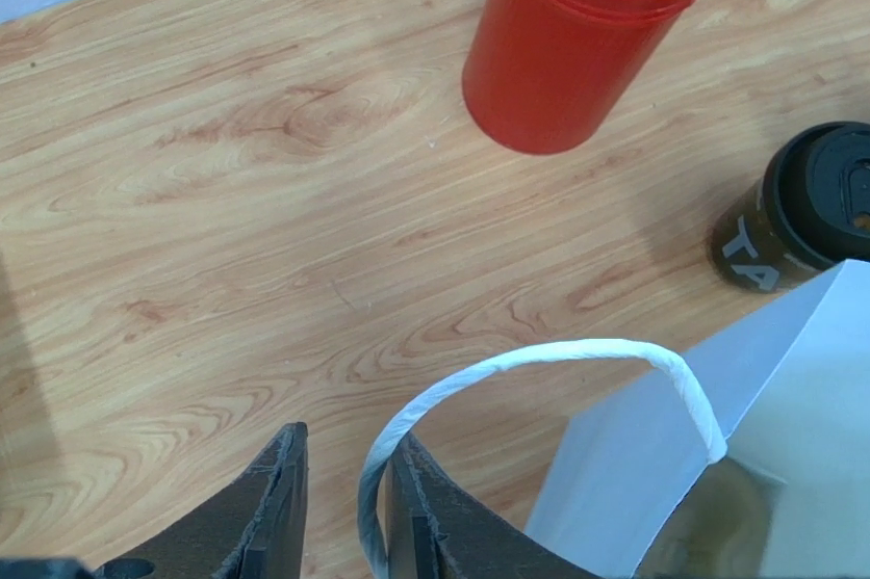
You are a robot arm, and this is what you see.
| tool tip to the lid at (854,177) along axis (centimetres) | 22.7 |
| left/right shift for the red cup (centimetres; count left as positive) | -11.4 |
| fingertip plane to the red cup (centimetres) | 27.7 |
| left/right shift for the lid at (854,177) (centimetres; count left as positive) | -27.1 |
